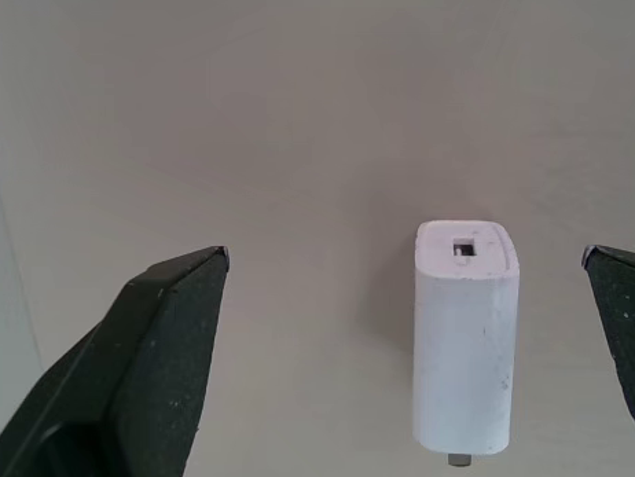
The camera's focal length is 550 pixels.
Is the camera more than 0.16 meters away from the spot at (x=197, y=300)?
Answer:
Nope
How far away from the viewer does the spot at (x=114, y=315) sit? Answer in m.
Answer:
Estimated at 0.072 meters.
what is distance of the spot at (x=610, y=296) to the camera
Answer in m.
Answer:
The camera is 0.092 meters from the spot at (x=610, y=296).
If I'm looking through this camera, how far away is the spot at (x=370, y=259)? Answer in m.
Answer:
0.160 meters or so.
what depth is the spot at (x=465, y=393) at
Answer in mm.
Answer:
About 128 millimeters.
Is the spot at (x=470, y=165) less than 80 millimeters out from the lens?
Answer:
Nope
